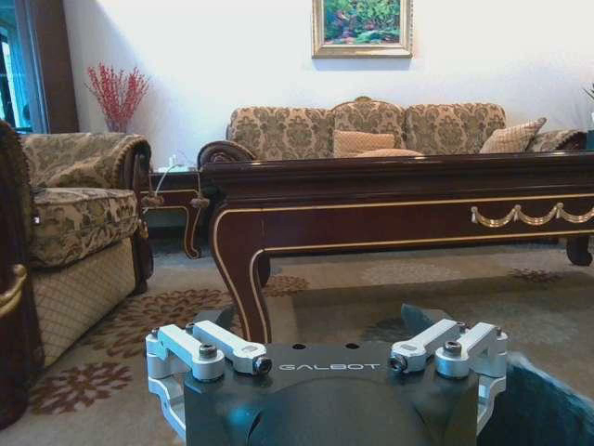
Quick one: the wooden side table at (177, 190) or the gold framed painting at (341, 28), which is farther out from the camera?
gold framed painting
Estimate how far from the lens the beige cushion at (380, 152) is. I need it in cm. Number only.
216.8
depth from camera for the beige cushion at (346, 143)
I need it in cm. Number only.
257.4
